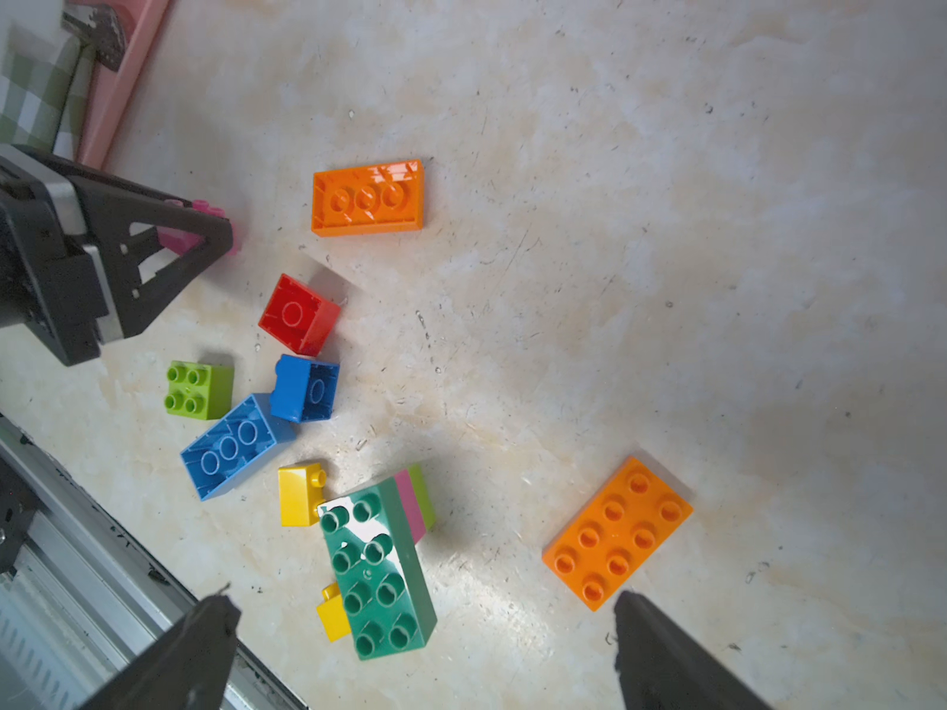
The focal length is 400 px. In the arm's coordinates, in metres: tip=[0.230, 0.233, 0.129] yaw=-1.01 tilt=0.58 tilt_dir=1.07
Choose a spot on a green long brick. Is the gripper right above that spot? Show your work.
Green long brick: pixel (387, 602)
Spot straight below the gripper: (496, 491)
Error right in the image ≈ -0.035 m
Error up in the image ≈ -0.032 m
Image right, in the arm's axes = (cos(yaw), sin(yaw)) = (cos(-1.01), sin(-1.01)) = (0.532, -0.847)
Image up, in the arm's axes = (-sin(yaw), cos(yaw)) = (0.847, 0.532)
Move = error right · image right + error up · image up = -0.035 · (0.532, -0.847) + (-0.032) · (0.847, 0.532) = (-0.046, 0.013) m
New position = tip + move = (0.230, 0.233) + (-0.046, 0.013) = (0.184, 0.246) m
Distance to move = √((-0.046)² + 0.013²) = 0.048 m
Lined up (within 0.02 m)? 0.048 ≥ 0.02, so no
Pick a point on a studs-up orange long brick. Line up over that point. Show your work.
Studs-up orange long brick: pixel (636, 511)
Spot straight below the gripper: (496, 491)
Error right in the image ≈ 0.064 m
Error up in the image ≈ -0.001 m
Image right, in the arm's axes = (cos(yaw), sin(yaw)) = (cos(-1.01), sin(-1.01)) = (0.532, -0.847)
Image up, in the arm's axes = (-sin(yaw), cos(yaw)) = (0.847, 0.532)
Move = error right · image right + error up · image up = 0.064 · (0.532, -0.847) + (-0.001) · (0.847, 0.532) = (0.033, -0.055) m
New position = tip + move = (0.230, 0.233) + (0.033, -0.055) = (0.263, 0.178) m
Distance to move = √(0.033² + (-0.055)²) = 0.064 m
Lined up before the move (within 0.02 m)? 0.064 ≥ 0.02, so no
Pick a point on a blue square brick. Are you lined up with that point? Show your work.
Blue square brick: pixel (305, 378)
Spot straight below the gripper: (496, 491)
Error right in the image ≈ -0.094 m
Error up in the image ≈ 0.053 m
Image right, in the arm's axes = (cos(yaw), sin(yaw)) = (cos(-1.01), sin(-1.01)) = (0.532, -0.847)
Image up, in the arm's axes = (-sin(yaw), cos(yaw)) = (0.847, 0.532)
Move = error right · image right + error up · image up = -0.094 · (0.532, -0.847) + 0.053 · (0.847, 0.532) = (-0.005, 0.108) m
New position = tip + move = (0.230, 0.233) + (-0.005, 0.108) = (0.225, 0.341) m
Distance to move = √((-0.005)² + 0.108²) = 0.108 m
Lined up (within 0.02 m)? 0.108 ≥ 0.02, so no
